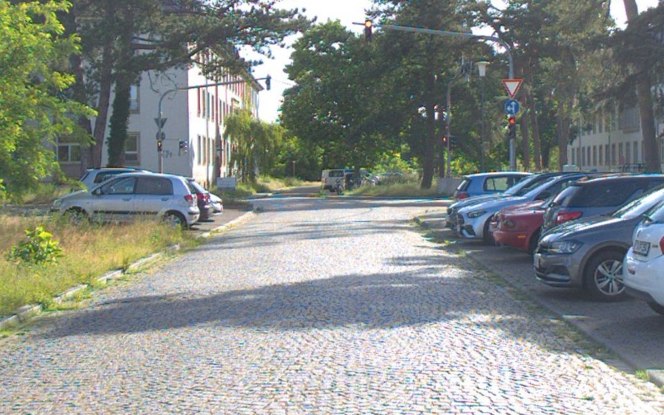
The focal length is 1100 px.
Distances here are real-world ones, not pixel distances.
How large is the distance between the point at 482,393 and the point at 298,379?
136 cm

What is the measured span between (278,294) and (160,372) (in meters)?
5.29

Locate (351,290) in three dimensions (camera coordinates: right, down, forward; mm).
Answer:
(253, 1018, 14212)

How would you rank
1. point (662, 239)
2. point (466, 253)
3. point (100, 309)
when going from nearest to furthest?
point (662, 239)
point (100, 309)
point (466, 253)

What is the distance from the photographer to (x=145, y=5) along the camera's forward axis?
4668 cm

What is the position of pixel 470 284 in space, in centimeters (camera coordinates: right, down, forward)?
(195, 103, 1545)

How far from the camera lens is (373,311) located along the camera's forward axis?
12096 mm

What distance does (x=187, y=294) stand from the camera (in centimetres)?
1424

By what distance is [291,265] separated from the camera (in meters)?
17.8

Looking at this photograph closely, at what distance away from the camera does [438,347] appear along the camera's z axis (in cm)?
958

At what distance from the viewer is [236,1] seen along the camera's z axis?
49.2 m

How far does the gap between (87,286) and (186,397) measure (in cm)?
821

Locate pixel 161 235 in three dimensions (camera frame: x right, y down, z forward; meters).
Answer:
(-3.66, 0.58, 23.74)

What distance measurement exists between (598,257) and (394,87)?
192ft

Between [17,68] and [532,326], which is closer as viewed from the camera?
[532,326]

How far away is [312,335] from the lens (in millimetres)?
10445

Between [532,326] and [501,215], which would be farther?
[501,215]

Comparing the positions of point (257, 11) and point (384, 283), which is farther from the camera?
point (257, 11)

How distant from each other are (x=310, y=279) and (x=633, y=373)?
24.2ft

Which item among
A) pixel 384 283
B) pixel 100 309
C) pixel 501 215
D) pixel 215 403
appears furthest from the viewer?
pixel 501 215

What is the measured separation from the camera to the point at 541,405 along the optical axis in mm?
7255

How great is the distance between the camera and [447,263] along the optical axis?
18986 mm

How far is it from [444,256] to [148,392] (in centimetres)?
1315
